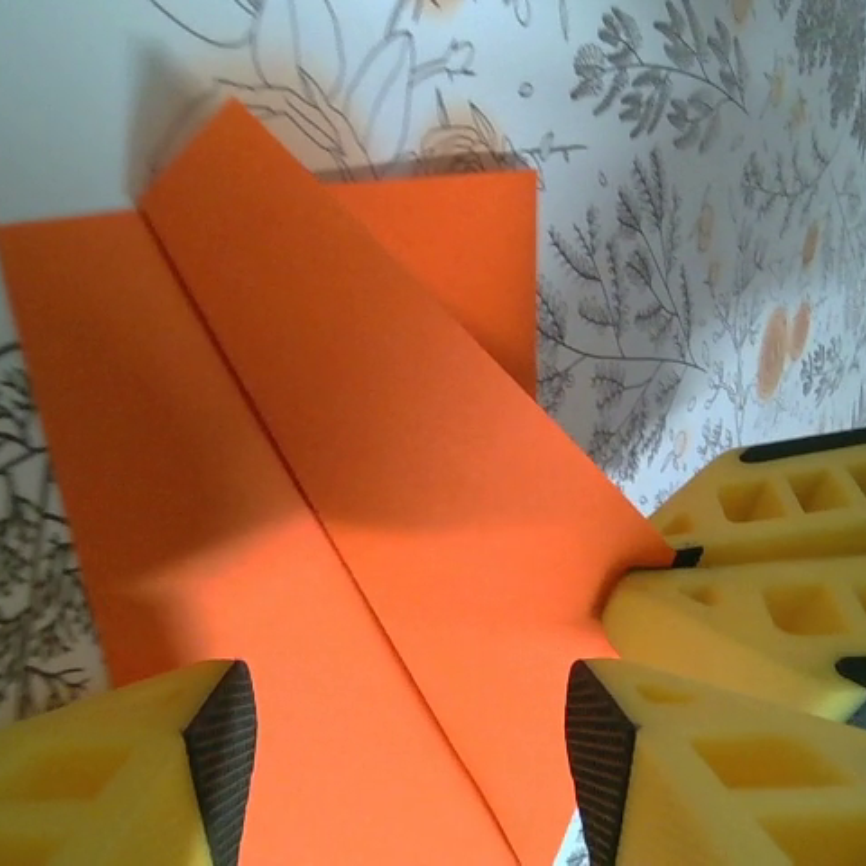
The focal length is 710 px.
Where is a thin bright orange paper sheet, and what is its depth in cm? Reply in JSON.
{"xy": [322, 495], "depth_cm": 10.8}
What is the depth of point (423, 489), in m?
0.111
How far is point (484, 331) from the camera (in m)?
0.132
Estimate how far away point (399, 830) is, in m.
0.146
